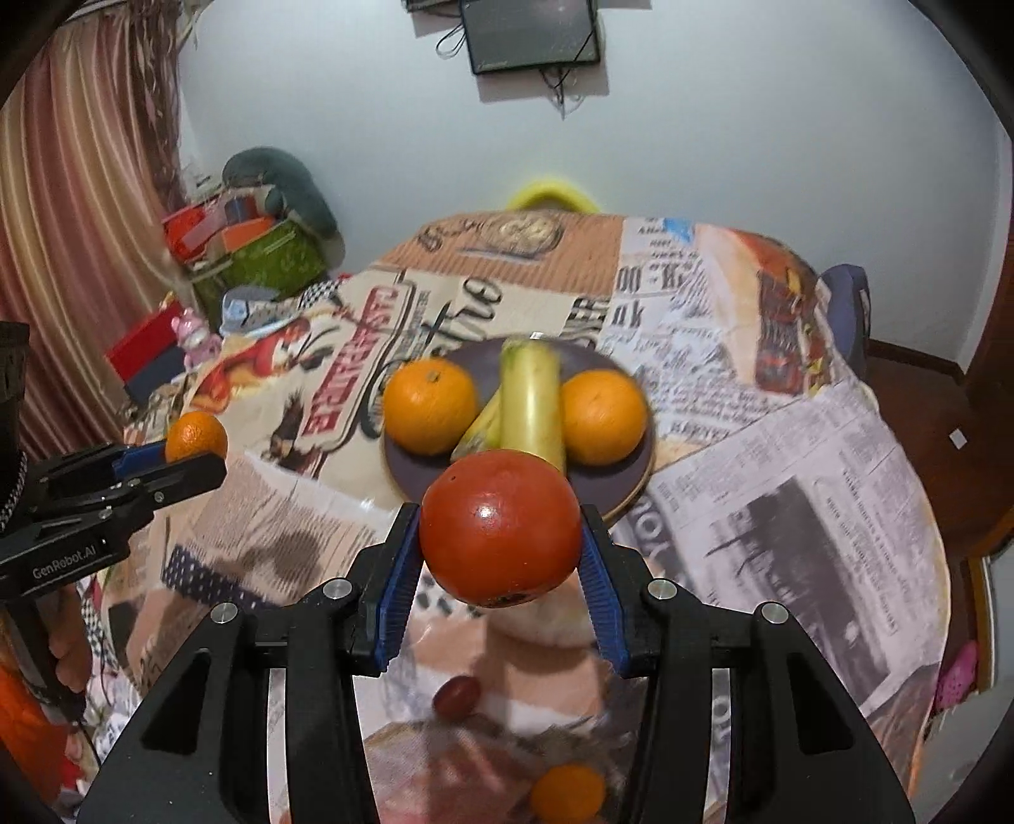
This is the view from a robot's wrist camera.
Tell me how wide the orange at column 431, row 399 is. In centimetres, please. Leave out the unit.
6.1
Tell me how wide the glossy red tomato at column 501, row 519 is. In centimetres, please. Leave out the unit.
4.5
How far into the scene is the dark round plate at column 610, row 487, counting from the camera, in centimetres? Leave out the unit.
23.6
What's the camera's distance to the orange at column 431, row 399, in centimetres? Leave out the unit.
24.5
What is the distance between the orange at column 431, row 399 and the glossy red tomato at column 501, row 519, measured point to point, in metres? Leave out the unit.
0.159
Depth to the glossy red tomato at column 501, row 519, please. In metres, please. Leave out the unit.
0.097
